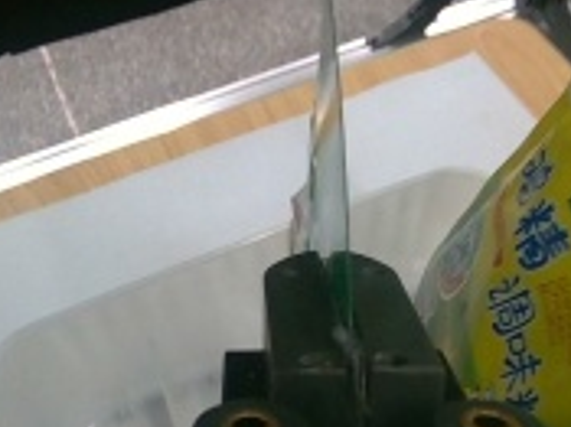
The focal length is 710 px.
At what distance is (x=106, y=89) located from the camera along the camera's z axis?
4.617 feet

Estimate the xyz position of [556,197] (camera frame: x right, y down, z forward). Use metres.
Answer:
(0.086, -0.005, 0.229)

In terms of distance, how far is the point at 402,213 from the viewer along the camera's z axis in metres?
0.334

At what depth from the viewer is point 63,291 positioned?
40.3 centimetres

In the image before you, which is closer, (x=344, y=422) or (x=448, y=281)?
(x=344, y=422)

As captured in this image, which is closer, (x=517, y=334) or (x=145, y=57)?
(x=517, y=334)

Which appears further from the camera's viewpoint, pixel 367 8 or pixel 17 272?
pixel 367 8

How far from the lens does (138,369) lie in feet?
1.089

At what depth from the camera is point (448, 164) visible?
0.446 m

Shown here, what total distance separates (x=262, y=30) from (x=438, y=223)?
3.966 feet

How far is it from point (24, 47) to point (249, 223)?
102.4 centimetres

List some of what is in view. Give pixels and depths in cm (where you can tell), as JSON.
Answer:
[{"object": "tub", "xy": [112, 418], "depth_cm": 34.8}, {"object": "pouch", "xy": [324, 158]}]

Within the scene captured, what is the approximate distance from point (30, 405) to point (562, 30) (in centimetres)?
142.7

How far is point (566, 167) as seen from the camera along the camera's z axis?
22.9 cm

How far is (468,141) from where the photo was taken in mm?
456

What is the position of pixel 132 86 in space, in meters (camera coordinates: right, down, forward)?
(-0.302, -0.248, 1.409)

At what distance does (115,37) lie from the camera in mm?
1489

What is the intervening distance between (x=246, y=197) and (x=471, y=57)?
19.1cm
